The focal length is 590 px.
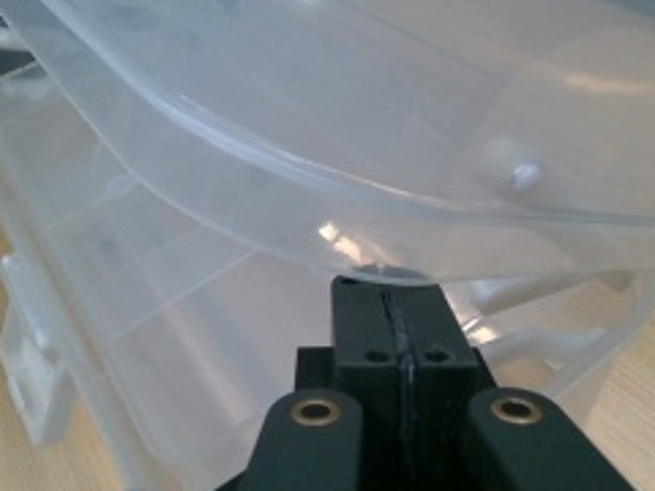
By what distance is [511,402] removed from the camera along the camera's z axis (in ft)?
0.236

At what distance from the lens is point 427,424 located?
0.257 feet

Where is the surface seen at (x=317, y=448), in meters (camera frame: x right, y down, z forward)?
(-0.001, 0.022, 0.064)

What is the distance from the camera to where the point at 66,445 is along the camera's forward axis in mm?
295

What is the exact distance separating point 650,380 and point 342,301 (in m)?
0.243

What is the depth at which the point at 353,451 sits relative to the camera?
0.063 meters

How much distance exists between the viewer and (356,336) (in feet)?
0.280

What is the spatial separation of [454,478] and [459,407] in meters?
0.010

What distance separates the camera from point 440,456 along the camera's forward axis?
79mm

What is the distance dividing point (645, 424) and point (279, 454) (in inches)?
10.14

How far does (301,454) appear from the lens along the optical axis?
0.063m

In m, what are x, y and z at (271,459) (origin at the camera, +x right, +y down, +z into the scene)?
(-0.006, 0.023, 0.062)

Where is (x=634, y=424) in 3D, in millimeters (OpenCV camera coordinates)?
(140, 82, 265)

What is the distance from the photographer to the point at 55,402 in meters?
0.251

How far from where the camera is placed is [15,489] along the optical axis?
0.282 metres

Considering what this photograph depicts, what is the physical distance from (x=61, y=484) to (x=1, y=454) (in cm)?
4.2
